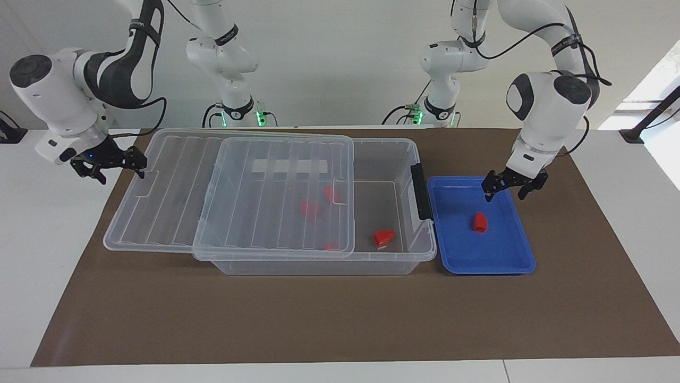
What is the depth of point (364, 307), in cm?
86.4
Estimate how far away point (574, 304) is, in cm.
87.8
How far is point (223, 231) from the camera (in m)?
0.784
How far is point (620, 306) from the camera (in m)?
0.881
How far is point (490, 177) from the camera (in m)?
0.801
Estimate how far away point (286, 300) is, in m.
0.867
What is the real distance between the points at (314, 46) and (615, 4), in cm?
143.2
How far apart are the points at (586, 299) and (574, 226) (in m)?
0.237
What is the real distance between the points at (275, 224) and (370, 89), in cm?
129.7
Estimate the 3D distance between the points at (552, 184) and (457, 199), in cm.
35.3
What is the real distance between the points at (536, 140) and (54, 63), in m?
0.933
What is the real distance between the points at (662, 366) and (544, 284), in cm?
30.0
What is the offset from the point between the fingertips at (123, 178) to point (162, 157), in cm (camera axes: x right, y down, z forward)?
7.9, -5.9, 4.5
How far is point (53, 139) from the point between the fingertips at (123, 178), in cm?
21.0
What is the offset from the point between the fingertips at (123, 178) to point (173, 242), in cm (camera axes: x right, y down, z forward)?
18.2, 15.4, -9.8
